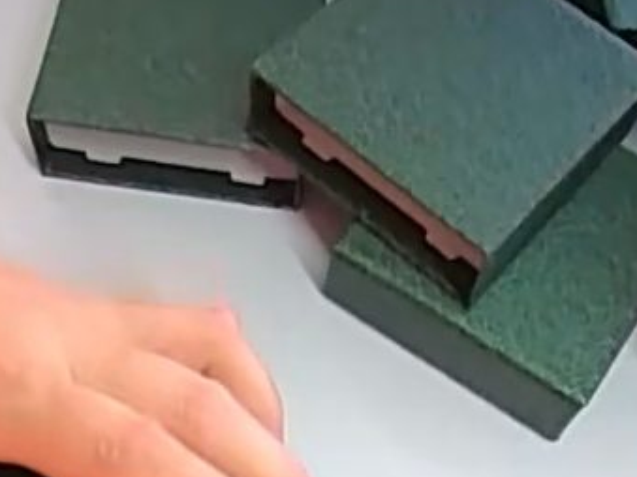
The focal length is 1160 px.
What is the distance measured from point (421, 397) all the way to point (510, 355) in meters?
0.042

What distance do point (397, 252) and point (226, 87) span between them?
0.078 metres

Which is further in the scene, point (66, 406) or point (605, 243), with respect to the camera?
point (605, 243)

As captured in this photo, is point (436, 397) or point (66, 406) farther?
point (436, 397)

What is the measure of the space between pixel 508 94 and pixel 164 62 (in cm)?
11.7

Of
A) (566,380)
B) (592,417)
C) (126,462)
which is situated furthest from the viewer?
(592,417)

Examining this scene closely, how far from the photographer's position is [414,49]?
0.356 meters

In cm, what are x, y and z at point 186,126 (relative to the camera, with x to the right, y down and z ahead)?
(-4.3, -3.6, 37.6)

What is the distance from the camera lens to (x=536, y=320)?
1.180 feet

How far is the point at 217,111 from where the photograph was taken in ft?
1.235

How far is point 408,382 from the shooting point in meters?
0.388

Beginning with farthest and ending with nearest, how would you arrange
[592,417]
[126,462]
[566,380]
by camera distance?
[592,417] → [566,380] → [126,462]

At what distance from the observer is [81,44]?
39.5 cm

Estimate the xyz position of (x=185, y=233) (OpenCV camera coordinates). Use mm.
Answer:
(-47, -2, 410)

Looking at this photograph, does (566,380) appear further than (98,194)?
No

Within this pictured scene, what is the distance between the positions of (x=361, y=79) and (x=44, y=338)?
0.130 meters

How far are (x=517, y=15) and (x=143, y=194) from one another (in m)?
0.142

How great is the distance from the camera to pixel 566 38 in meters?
0.362

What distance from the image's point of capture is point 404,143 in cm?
34.1

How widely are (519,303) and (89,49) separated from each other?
0.167 meters

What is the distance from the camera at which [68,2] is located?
0.404 metres

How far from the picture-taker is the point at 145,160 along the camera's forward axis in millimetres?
411

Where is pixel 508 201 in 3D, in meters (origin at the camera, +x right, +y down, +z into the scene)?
(0.055, -0.011, 0.336)
